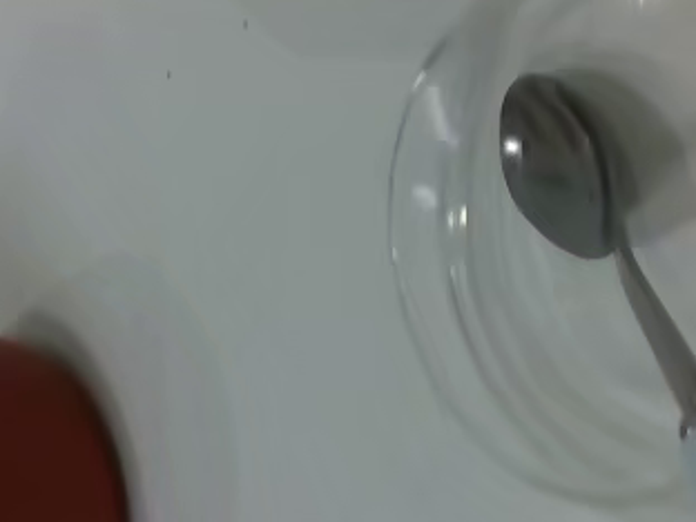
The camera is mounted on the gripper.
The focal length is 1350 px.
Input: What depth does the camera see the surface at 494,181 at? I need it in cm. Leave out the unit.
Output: 23.0
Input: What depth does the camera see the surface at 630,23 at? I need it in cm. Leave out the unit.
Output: 20.4
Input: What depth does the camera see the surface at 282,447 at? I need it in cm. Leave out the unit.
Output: 28.7
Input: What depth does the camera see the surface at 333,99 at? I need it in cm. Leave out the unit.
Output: 25.9
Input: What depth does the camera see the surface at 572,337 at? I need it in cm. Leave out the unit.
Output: 22.0
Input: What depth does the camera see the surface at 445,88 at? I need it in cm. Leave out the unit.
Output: 23.6
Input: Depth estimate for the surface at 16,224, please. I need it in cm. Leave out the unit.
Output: 37.1
